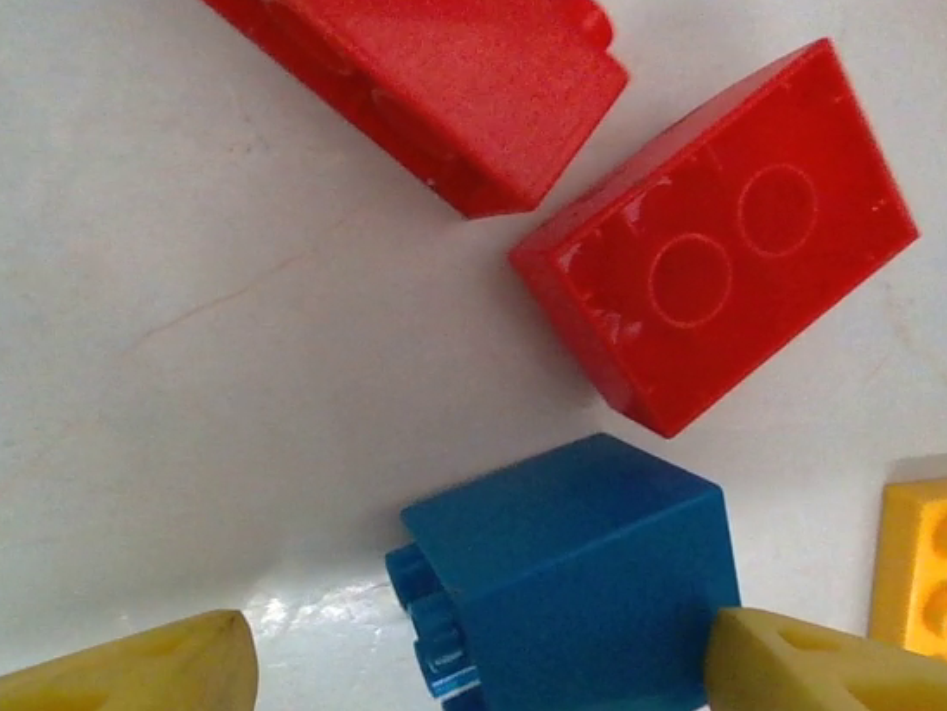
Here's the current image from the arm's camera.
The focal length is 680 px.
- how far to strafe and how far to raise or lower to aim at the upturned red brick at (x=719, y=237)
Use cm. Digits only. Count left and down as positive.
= -3.2, -5.1
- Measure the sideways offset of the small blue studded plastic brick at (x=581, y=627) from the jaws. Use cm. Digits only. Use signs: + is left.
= -1.3
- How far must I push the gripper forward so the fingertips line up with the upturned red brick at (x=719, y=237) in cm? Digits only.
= 2.2
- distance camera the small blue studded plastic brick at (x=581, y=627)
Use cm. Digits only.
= 8.6
